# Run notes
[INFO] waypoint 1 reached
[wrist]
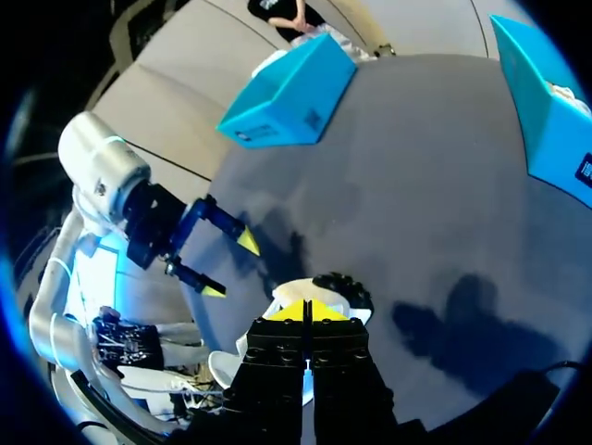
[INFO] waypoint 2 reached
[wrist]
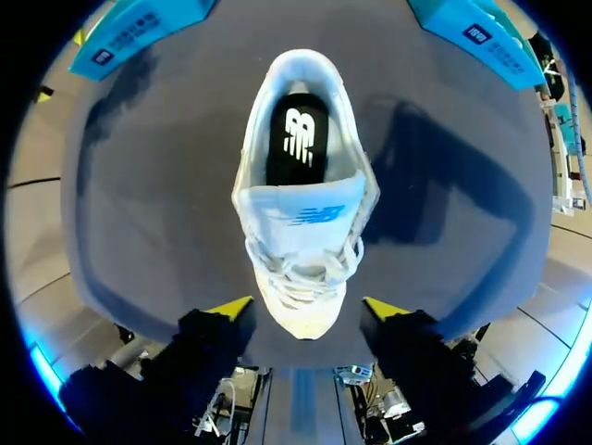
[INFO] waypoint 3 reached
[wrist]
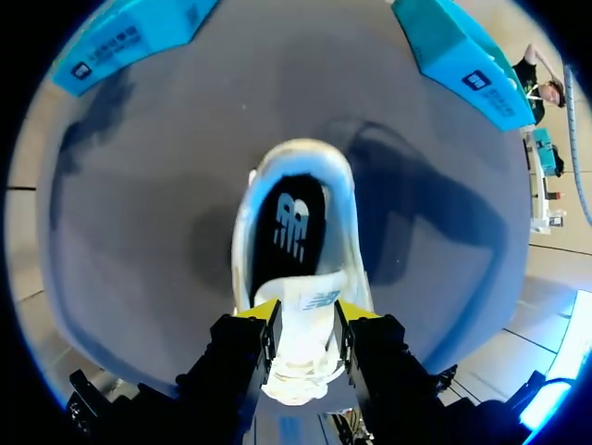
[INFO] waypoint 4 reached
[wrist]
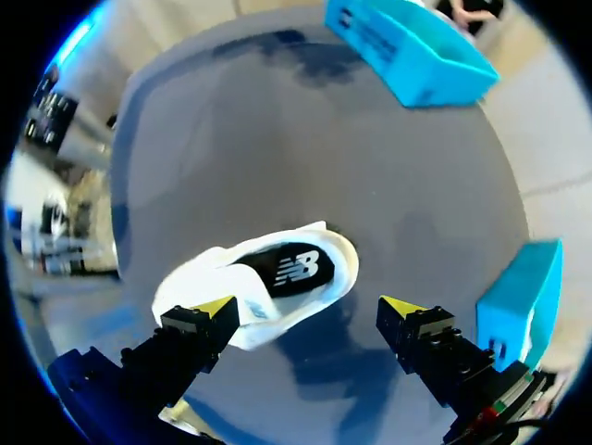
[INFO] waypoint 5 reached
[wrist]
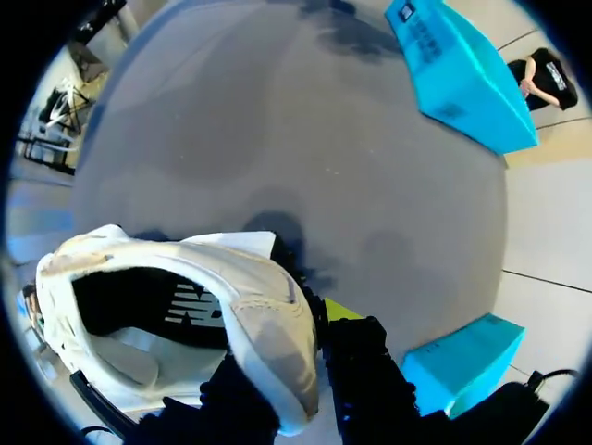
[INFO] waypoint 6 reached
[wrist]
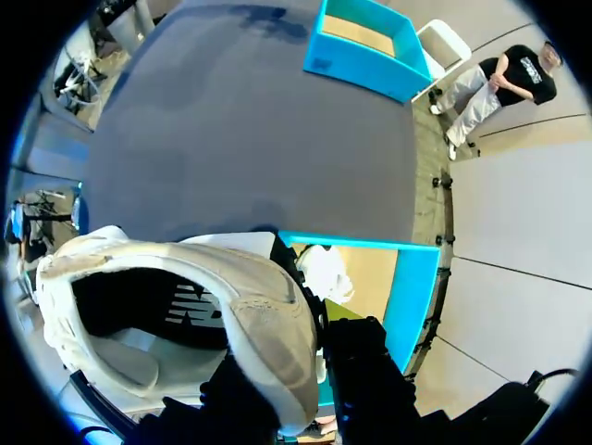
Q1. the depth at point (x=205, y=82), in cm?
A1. 32.9 centimetres.

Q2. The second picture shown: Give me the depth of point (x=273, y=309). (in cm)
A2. 19.3 centimetres.

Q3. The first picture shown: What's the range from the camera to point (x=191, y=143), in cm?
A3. 127.7 centimetres.

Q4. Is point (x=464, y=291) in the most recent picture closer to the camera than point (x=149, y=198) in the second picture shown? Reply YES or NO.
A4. NO.

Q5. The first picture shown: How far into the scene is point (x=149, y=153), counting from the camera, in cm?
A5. 101.4 centimetres.

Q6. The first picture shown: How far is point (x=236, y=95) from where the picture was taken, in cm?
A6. 141.7 centimetres.

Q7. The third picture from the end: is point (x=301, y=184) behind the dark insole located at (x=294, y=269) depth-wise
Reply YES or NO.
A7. YES.

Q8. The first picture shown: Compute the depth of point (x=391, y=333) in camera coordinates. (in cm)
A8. 20.3 centimetres.

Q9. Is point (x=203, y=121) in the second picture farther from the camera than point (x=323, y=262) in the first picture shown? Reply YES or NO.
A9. NO.

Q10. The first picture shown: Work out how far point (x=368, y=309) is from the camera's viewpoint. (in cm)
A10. 21.8 centimetres.

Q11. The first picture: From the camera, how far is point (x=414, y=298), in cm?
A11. 20.1 centimetres.

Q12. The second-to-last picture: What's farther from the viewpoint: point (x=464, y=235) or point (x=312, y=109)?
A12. Point (x=464, y=235).

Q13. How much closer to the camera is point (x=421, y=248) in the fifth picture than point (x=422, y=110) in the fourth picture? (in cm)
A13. 4.3 centimetres.

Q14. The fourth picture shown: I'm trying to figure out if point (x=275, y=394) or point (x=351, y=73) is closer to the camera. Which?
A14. Point (x=275, y=394).

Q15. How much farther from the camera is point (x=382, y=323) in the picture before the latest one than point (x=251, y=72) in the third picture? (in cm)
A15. 6.0 centimetres.

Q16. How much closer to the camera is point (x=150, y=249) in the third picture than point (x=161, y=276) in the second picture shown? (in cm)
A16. 6.2 centimetres.

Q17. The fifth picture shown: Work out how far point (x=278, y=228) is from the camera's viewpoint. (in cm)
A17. 21.6 centimetres.

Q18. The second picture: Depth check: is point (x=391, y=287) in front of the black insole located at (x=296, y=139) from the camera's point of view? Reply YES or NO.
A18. NO.

